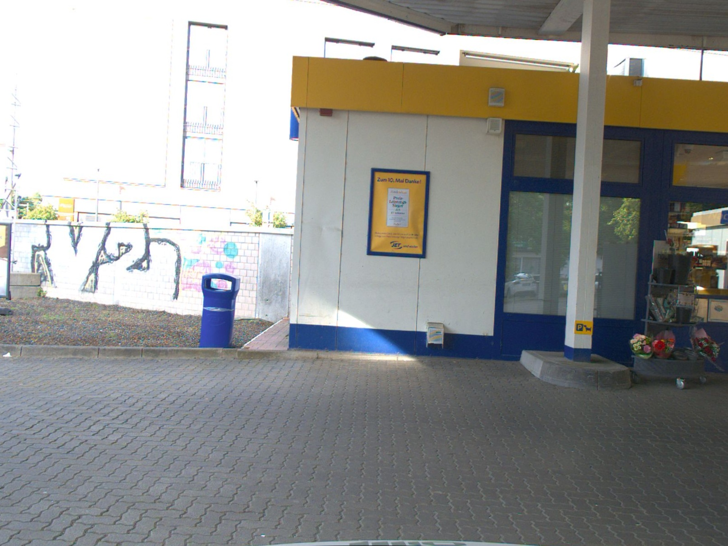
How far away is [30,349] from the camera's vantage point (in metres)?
9.32

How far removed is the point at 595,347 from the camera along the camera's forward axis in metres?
9.26

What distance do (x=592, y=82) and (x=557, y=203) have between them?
1.61 m

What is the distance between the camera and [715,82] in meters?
9.11

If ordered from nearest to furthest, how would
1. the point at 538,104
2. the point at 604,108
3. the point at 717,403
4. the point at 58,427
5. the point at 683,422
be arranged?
1. the point at 58,427
2. the point at 683,422
3. the point at 717,403
4. the point at 604,108
5. the point at 538,104

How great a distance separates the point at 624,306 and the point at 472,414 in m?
3.68

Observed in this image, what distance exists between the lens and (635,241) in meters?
9.30

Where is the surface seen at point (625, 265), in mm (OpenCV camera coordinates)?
(3331, -93, 9338)

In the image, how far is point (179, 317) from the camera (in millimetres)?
14737

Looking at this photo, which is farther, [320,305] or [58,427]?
[320,305]

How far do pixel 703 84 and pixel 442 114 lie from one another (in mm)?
4434

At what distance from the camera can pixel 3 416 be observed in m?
6.47

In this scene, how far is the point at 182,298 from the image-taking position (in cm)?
1538

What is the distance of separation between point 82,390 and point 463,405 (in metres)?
3.78

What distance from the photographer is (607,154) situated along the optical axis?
30.4 ft

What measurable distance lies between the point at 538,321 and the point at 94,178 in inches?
1326

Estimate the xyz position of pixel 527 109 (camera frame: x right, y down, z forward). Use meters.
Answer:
(2.04, -1.94, 9.13)

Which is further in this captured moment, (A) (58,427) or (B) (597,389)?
(B) (597,389)

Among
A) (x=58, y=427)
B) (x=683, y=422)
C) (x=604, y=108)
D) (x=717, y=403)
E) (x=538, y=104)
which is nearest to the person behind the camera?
(x=58, y=427)

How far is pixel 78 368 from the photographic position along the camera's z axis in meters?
8.60

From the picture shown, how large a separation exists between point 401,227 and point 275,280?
537cm

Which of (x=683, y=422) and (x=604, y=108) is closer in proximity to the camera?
(x=683, y=422)

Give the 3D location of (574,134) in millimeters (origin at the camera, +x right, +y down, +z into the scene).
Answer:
(2653, -1661, 9229)
